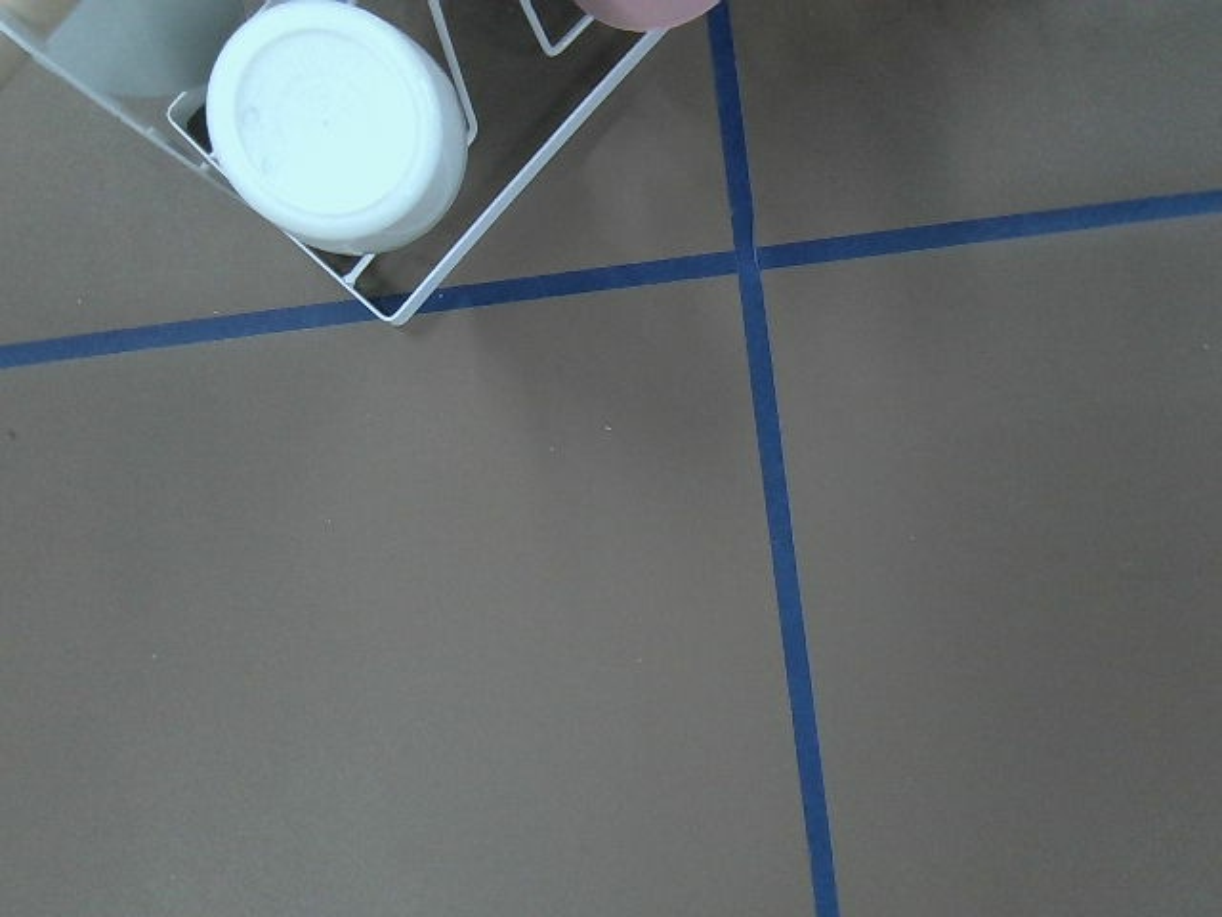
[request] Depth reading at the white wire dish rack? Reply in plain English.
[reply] That's 37.4 cm.
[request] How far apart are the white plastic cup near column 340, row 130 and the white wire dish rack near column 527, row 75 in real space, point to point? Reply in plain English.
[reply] That's roughly 17.6 cm.
